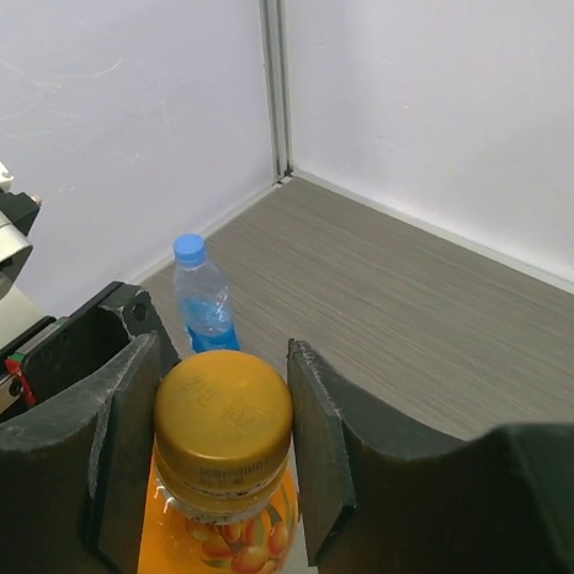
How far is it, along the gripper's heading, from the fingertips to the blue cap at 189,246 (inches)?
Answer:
10.5 in in the pointing direction.
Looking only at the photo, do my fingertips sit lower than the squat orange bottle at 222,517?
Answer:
No.
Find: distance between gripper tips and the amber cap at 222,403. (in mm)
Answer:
About 28 mm from the amber cap at 222,403.
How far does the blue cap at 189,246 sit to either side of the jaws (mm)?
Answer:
Approximately 43 mm to the left.
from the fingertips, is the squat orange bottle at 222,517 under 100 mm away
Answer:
yes
